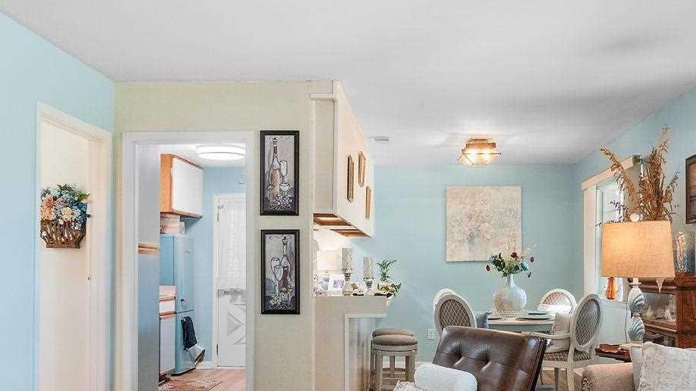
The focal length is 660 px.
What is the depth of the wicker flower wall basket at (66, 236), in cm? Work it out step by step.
Opposite edges: (40, 234), (86, 235)
Physical size: about 29.7 cm
Size in the image = sqrt((86 - 40)^2 + (235 - 234)^2) = 46 px
Distance from the camera = focal length * physical size / size in the image = 660 * 29.7 / 46 = 426.1 cm
